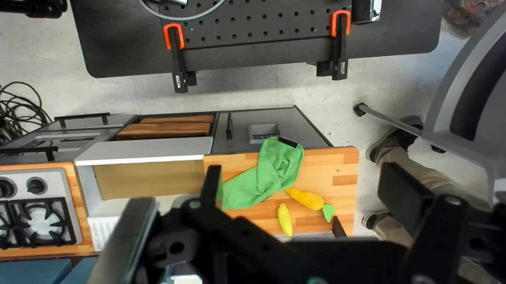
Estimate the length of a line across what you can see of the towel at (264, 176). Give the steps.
Actual size: about 21.3 cm
Endpoints: (235, 208), (293, 147)
Size in pixels = sqrt((293 - 235)^2 + (208 - 147)^2) = 84 px
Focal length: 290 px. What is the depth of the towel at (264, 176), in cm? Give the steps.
Distance from the camera = focal length * actual size / size in pixels = 290 * 21.3 / 84 = 73.5 cm
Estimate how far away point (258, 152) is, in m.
0.73
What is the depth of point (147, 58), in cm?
59.6
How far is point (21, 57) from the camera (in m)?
1.16
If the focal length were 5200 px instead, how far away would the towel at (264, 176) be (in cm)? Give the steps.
Distance from the camera = focal length * actual size / size in pixels = 5200 * 21.3 / 84 = 1318.6 cm
